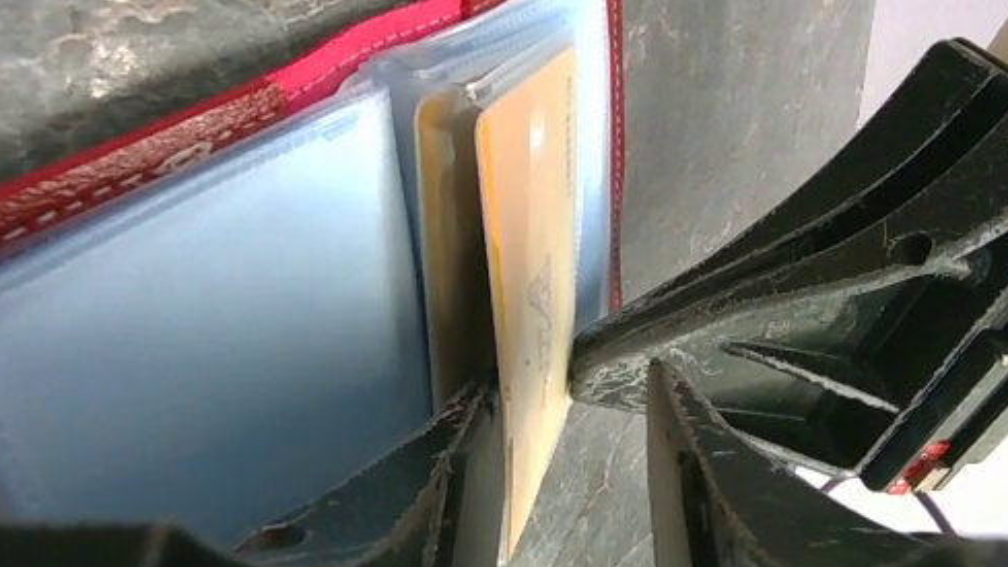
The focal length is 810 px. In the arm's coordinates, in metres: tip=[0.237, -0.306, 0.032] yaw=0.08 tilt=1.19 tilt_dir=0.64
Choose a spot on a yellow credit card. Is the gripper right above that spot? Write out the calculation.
Yellow credit card: pixel (528, 124)
Going straight down, the gripper lands at: (456, 363)
Error right in the picture ≈ -0.003 m
Error up in the picture ≈ 0.048 m
Picture right, in the arm's axes = (cos(yaw), sin(yaw)) = (cos(0.08), sin(0.08)) = (0.997, 0.080)
Picture up, in the arm's axes = (-sin(yaw), cos(yaw)) = (-0.080, 0.997)
Move = error right × picture right + error up × picture up = -0.003 × (0.997, 0.080) + 0.048 × (-0.080, 0.997) = (-0.007, 0.048) m
New position = tip + move = (0.237, -0.306) + (-0.007, 0.048) = (0.230, -0.258) m
Distance to move = √((-0.007)² + 0.048²) = 0.049 m
Lined up (within 0.02 m)? 0.049 ≥ 0.02, so no
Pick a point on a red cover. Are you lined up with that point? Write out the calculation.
Red cover: pixel (44, 198)
Going straight down, the gripper lands at: (456, 363)
Error right in the picture ≈ -0.073 m
Error up in the picture ≈ 0.050 m
Picture right, in the arm's axes = (cos(yaw), sin(yaw)) = (cos(0.08), sin(0.08)) = (0.997, 0.080)
Picture up, in the arm's axes = (-sin(yaw), cos(yaw)) = (-0.080, 0.997)
Move = error right × picture right + error up × picture up = -0.073 × (0.997, 0.080) + 0.050 × (-0.080, 0.997) = (-0.077, 0.044) m
New position = tip + move = (0.237, -0.306) + (-0.077, 0.044) = (0.160, -0.262) m
Distance to move = √((-0.077)² + 0.044²) = 0.089 m
Lined up (within 0.02 m)? 0.089 ≥ 0.02, so no
